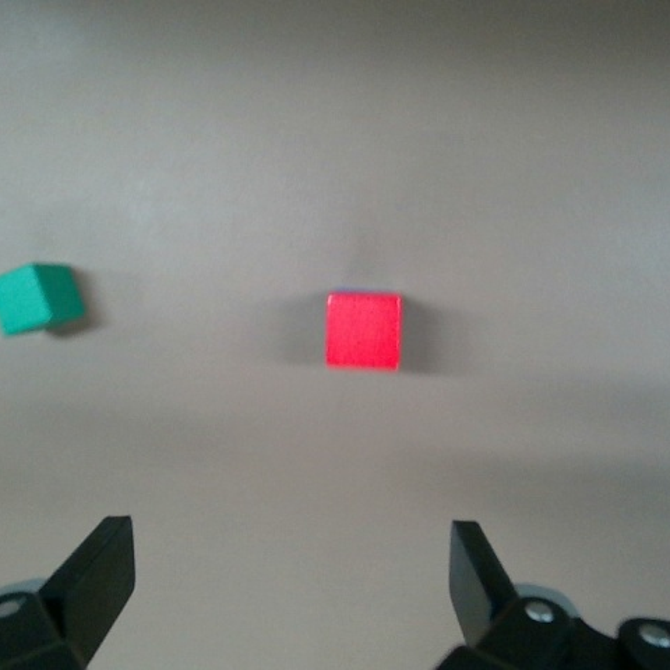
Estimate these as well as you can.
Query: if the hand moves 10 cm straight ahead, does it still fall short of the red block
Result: Yes
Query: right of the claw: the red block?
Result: Yes
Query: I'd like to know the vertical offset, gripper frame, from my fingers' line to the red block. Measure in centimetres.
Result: 3.8 cm up
